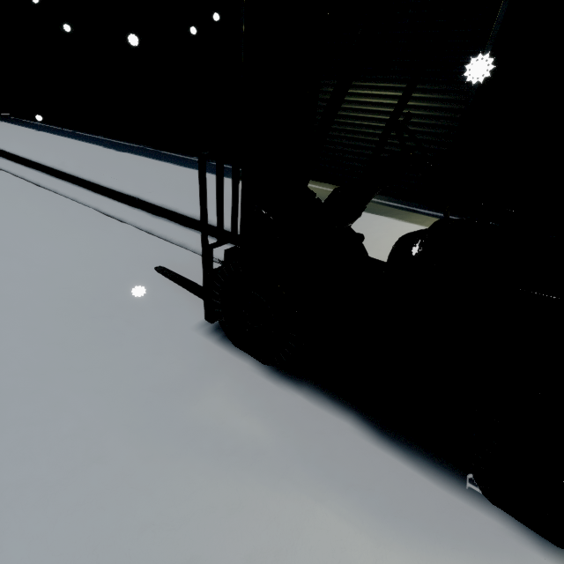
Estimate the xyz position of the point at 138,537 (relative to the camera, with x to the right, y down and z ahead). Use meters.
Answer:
(-0.58, 1.03, 1.14)

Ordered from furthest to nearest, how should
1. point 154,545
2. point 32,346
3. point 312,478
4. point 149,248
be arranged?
1. point 149,248
2. point 32,346
3. point 312,478
4. point 154,545

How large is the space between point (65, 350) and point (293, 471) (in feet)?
5.54

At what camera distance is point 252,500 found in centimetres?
129

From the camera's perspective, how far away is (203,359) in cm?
198

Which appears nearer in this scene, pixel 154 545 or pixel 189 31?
pixel 154 545

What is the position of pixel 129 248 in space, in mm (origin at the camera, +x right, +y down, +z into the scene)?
(-1802, -392, 3344)

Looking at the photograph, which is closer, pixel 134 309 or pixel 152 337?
pixel 152 337

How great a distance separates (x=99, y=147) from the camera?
8180 millimetres

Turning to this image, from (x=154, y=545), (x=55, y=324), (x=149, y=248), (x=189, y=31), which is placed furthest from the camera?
(x=189, y=31)

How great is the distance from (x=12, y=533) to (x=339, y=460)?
4.63 ft

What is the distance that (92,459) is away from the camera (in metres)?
1.36

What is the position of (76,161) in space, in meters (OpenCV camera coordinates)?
(-4.46, -2.61, 6.11)

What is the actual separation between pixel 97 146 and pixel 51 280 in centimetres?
765

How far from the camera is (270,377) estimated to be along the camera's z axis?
1900 millimetres

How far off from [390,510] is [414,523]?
0.10 m

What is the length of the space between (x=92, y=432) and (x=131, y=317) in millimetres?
974

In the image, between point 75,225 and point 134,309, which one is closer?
point 134,309

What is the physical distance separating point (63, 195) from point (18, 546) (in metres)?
5.13

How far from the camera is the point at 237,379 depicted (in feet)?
6.12

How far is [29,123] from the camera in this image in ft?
39.0

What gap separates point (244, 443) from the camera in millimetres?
1514

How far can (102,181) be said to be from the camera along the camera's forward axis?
4785 mm
